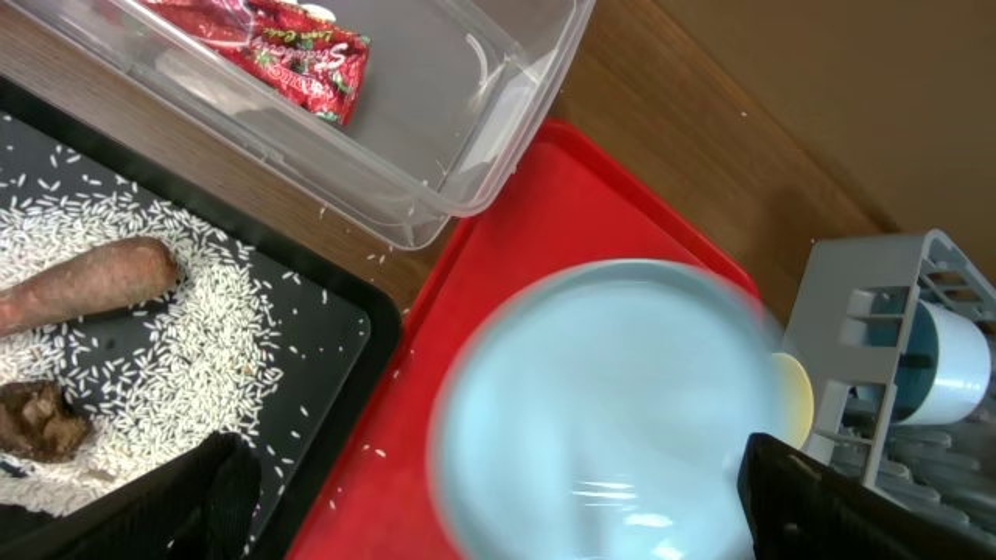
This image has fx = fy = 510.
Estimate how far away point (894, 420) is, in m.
0.427
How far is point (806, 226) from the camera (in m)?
0.534
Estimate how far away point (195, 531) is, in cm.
8.0
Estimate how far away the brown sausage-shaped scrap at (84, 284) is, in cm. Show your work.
Actual size: about 2.8 cm
Edge pixels: (77, 258), (92, 313)
Size in pixels = sqrt((92 - 77)^2 + (313 - 258)^2) = 57 px
Depth = focal length * actual size / size in pixels = 510 * 2.8 / 57 = 25.1 cm
